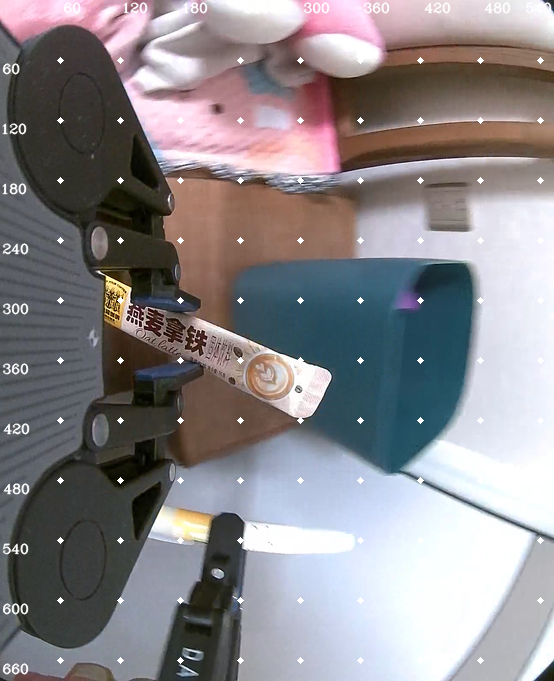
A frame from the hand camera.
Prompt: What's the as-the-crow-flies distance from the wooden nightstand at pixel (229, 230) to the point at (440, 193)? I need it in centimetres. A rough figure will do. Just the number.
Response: 38

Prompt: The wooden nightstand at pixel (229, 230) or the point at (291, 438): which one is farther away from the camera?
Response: point at (291, 438)

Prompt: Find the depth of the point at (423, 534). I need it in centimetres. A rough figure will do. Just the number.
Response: 40

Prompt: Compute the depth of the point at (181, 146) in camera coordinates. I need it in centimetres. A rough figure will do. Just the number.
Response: 37

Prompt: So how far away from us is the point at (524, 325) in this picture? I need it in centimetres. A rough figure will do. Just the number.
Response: 40

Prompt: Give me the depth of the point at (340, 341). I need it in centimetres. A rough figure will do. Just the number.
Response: 30

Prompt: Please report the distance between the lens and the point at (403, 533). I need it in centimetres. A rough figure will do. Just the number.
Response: 41

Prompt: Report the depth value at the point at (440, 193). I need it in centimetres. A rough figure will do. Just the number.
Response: 47

